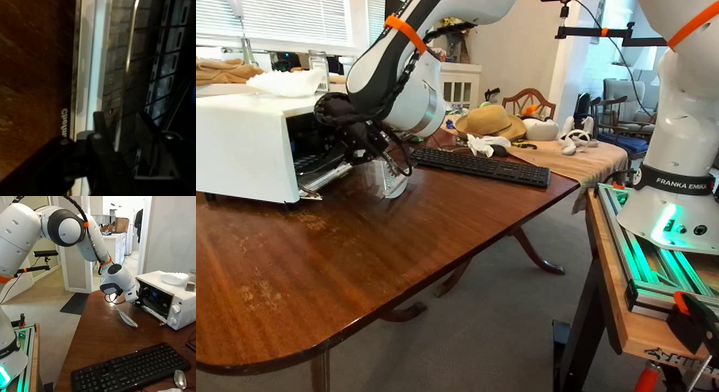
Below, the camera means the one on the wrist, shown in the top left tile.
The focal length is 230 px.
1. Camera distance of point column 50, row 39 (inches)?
6.9 inches
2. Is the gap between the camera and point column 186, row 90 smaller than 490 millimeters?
yep
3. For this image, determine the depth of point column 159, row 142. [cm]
13.0 centimeters
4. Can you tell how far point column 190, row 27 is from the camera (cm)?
23.2 centimeters
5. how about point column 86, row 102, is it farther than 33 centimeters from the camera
nope
